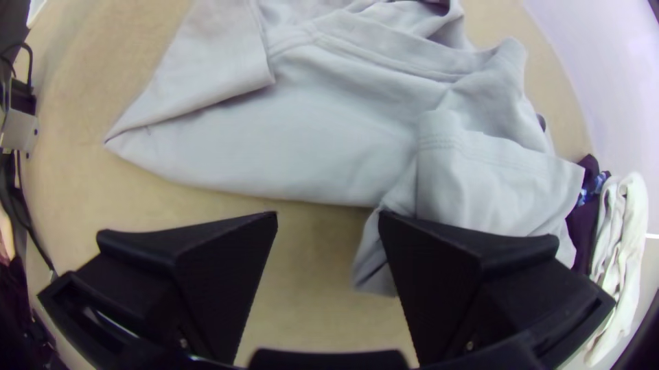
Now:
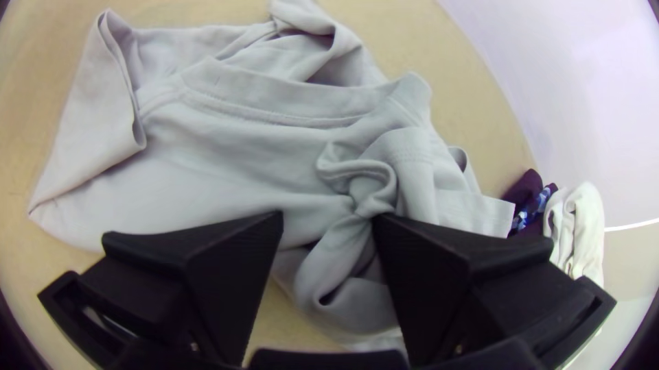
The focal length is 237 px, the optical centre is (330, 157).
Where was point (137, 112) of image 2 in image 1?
[267, 50]
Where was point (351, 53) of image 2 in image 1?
[457, 20]
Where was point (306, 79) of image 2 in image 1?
[427, 37]
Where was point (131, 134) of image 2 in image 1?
[266, 68]
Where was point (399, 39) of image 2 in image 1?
[482, 15]
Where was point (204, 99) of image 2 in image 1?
[341, 43]
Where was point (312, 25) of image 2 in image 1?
out of view
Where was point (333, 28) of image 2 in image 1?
out of view
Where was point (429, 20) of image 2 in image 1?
[502, 0]
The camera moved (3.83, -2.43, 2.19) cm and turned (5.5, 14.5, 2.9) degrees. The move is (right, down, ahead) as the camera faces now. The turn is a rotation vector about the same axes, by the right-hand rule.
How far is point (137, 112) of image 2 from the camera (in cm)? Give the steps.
Same point in image 1: (267, 50)
Lens distortion: too large to triangulate
Depth ≈ 10.0 cm
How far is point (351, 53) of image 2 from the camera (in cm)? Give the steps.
Same point in image 1: (457, 20)
Lens distortion: too large to triangulate
Depth ≈ 13.6 cm
